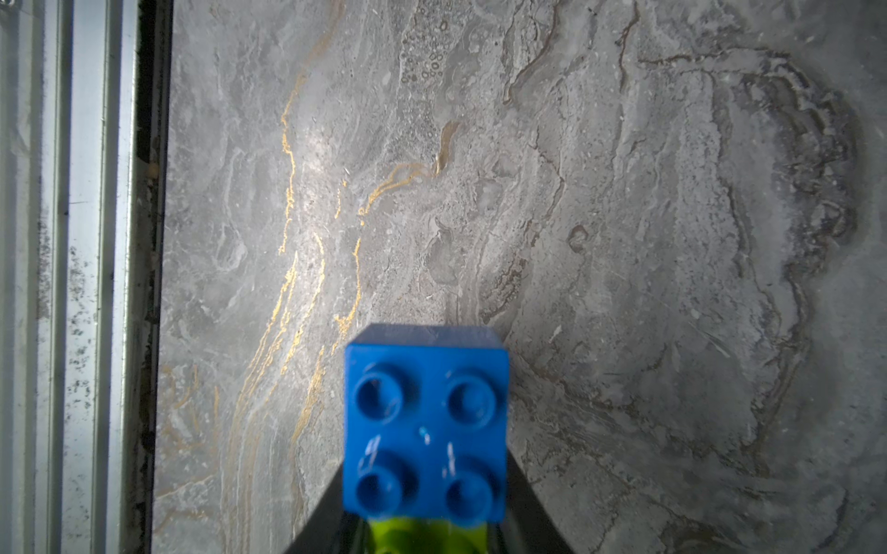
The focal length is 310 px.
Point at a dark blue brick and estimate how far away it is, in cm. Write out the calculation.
Pixel: (428, 421)
Opposite edges: (343, 424), (506, 429)
Size in the image = sqrt((506 - 343)**2 + (429 - 424)**2) = 163 px
Actual size ~ 3.2 cm
Distance from the camera = focal length * actual size / size in the image = 310 * 3.2 / 163 = 6.1 cm
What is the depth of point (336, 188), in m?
0.182
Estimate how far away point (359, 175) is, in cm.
18.1
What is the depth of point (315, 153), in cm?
18.1
